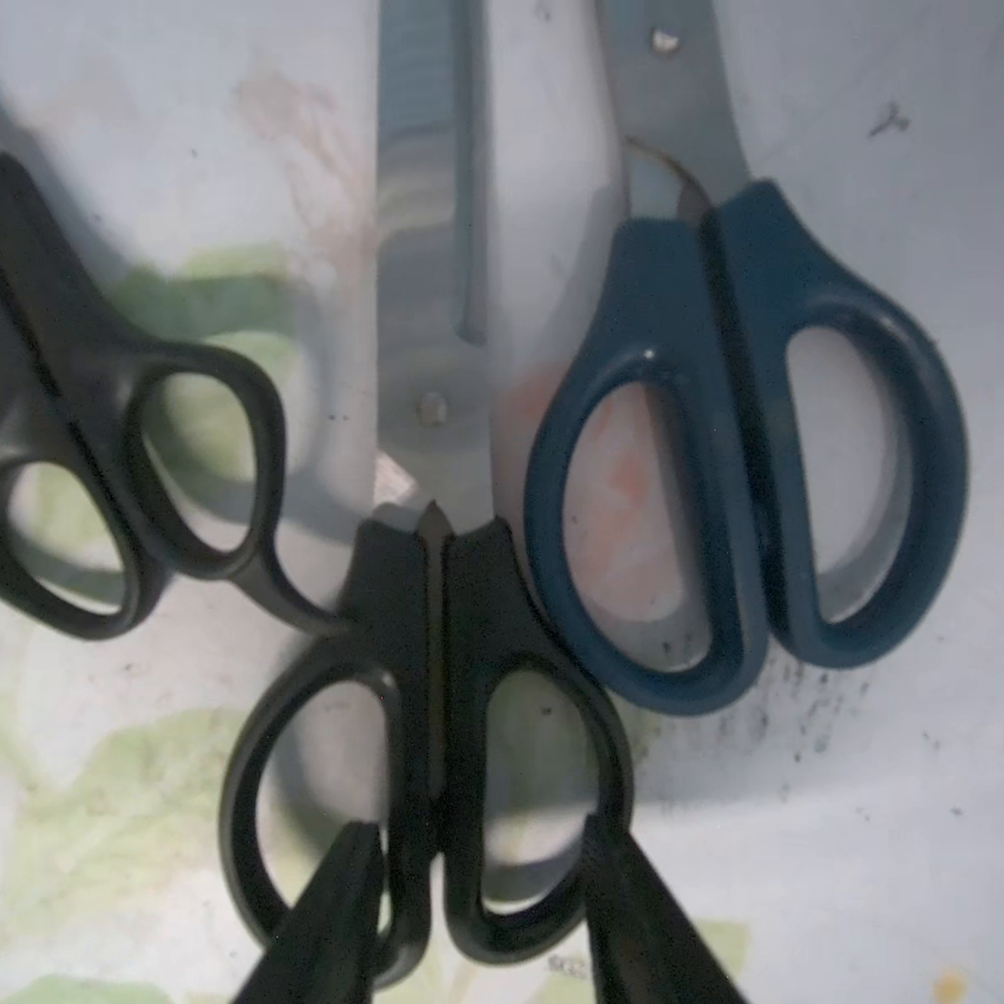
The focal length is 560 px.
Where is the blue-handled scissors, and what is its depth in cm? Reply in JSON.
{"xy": [724, 280], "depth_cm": 8.0}
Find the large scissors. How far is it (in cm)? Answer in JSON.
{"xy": [71, 367], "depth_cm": 8.0}
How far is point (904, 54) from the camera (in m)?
0.082
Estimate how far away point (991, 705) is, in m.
0.102
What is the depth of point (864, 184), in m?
0.085
